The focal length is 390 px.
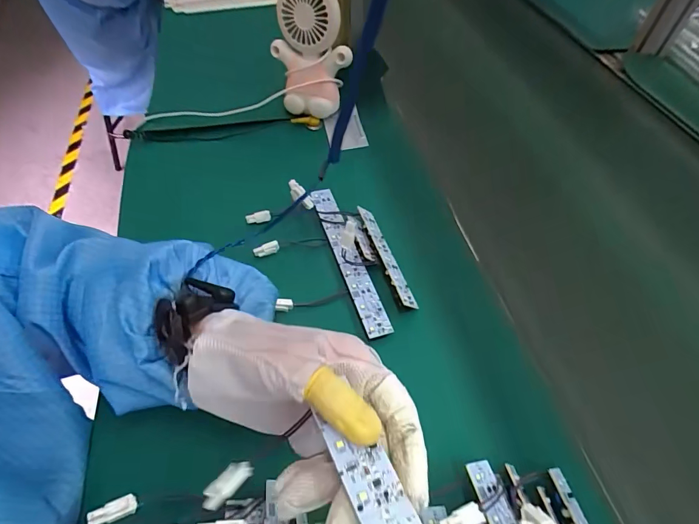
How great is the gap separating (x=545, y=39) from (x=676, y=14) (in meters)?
0.231

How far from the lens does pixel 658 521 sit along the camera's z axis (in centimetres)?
41.1

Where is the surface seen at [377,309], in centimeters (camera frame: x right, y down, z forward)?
(2.6, 4.4, 36.2)

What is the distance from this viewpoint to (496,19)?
0.808 meters

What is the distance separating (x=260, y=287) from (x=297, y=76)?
0.332m

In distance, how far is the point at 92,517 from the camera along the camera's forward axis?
243 mm

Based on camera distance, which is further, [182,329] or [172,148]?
[172,148]

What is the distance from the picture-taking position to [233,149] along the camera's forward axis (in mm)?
543

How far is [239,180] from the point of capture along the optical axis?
0.559 meters

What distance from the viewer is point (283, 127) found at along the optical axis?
0.543 metres

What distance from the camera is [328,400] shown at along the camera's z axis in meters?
0.180

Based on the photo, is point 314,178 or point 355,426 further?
point 314,178

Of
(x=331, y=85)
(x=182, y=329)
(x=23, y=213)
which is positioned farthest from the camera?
(x=331, y=85)

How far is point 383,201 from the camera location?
64.8 cm

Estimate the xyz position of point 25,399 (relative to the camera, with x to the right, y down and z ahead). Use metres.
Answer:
(-0.216, 0.092, 0.260)

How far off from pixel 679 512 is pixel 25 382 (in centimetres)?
60.5

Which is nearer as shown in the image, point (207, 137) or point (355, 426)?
point (355, 426)

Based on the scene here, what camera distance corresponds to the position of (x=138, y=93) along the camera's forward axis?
1.490m

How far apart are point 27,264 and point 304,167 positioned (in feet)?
1.115

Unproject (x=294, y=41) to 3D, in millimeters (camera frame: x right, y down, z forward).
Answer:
(-71, -287, 507)

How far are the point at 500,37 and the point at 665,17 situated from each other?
0.911ft

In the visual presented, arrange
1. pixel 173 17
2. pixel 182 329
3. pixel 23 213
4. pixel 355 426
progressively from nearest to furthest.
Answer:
pixel 355 426 < pixel 182 329 < pixel 23 213 < pixel 173 17

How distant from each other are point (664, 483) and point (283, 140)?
603 millimetres
